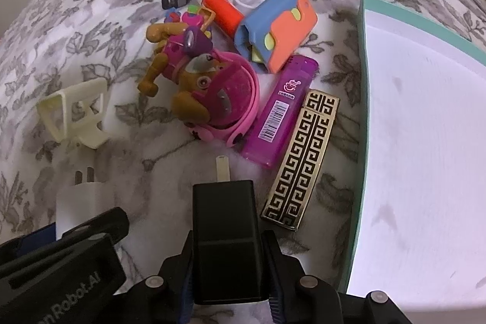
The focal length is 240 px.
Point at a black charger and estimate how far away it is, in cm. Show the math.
Location: (225, 243)
Edges: (193, 232), (258, 227)
Apparent span = √((258 - 193)² + (232 - 227)²) = 65 px
Real span ≈ 2.8 cm
Distance = focal length × real span / apparent span = 240 × 2.8 / 65 = 10.3 cm
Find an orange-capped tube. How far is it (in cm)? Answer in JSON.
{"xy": [220, 6], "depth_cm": 14.1}
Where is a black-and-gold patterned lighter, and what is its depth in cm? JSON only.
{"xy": [302, 161], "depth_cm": 11.7}
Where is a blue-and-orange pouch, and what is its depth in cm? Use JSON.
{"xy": [279, 26], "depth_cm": 12.7}
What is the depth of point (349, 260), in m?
0.092
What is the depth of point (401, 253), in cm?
10.6
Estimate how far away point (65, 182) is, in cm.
15.8
